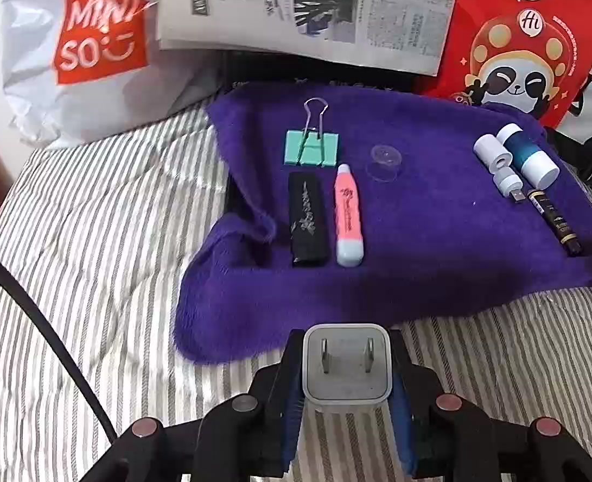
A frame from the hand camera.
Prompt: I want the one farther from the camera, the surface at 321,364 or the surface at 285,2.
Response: surface at 285,2

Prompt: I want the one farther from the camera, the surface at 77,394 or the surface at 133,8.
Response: surface at 133,8

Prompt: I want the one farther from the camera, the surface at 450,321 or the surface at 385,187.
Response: surface at 385,187

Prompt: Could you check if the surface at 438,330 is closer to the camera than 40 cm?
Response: yep

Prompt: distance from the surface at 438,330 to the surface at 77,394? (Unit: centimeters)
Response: 22.5

